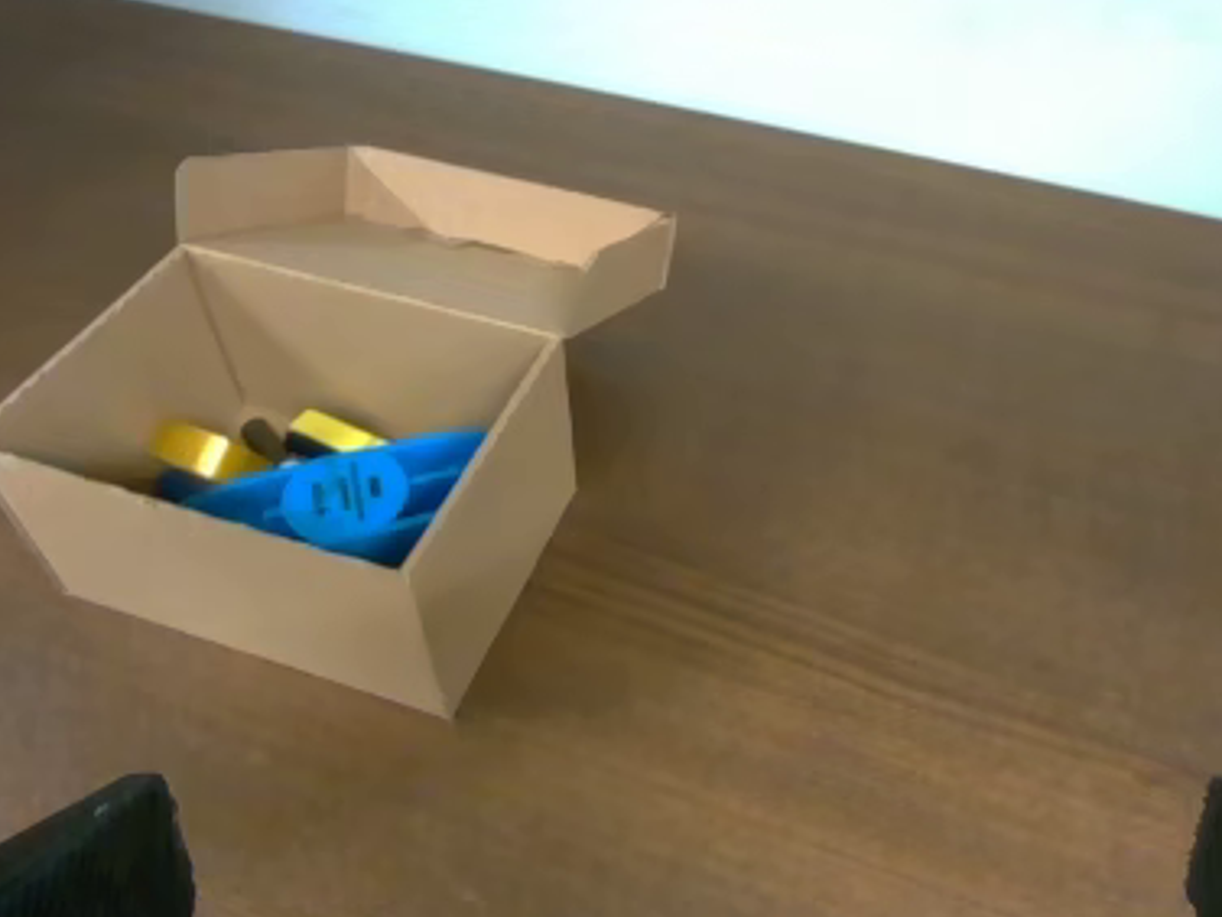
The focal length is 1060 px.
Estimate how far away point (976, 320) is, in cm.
61.5
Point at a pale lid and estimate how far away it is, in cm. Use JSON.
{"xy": [537, 255], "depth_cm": 57.6}
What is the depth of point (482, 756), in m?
0.424
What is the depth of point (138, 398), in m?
0.475
